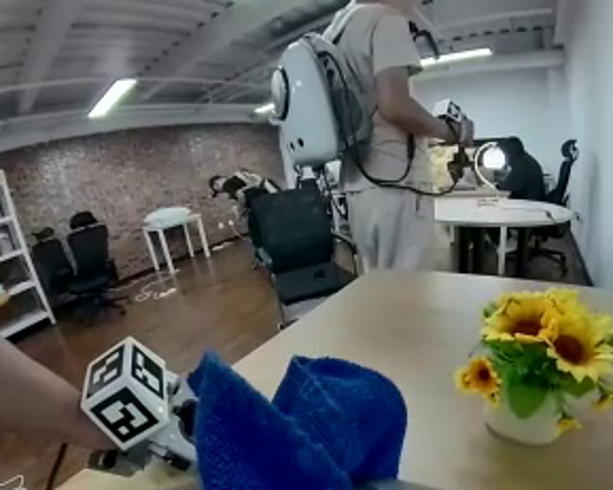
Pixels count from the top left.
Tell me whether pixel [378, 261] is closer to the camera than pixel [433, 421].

no

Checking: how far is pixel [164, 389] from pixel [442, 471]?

I'd say 319 mm.

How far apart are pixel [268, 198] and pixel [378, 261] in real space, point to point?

About 1150 mm.

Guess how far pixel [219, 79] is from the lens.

The depth is 4864 mm.

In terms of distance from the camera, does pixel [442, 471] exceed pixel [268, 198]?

no

